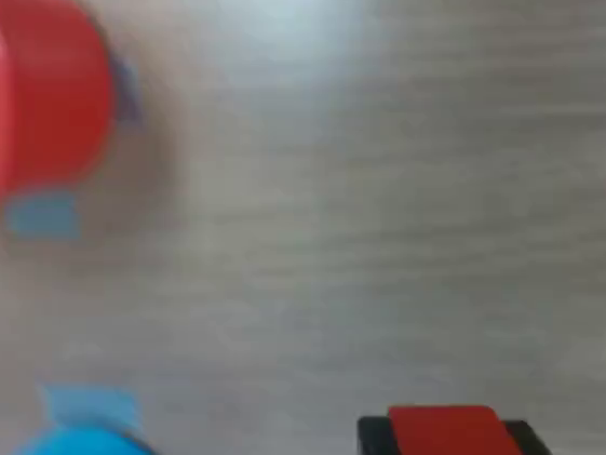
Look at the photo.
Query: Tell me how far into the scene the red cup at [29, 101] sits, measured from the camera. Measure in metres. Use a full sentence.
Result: The red cup at [29, 101] appears at a camera distance of 0.193 metres.
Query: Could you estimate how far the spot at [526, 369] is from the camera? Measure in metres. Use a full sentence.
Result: The spot at [526, 369] lies at roughly 0.243 metres from the camera.
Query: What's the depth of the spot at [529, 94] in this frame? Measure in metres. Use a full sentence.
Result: The depth at the spot at [529, 94] is 0.223 metres.
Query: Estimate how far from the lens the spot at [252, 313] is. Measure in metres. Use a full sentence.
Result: The spot at [252, 313] appears at a camera distance of 0.264 metres.
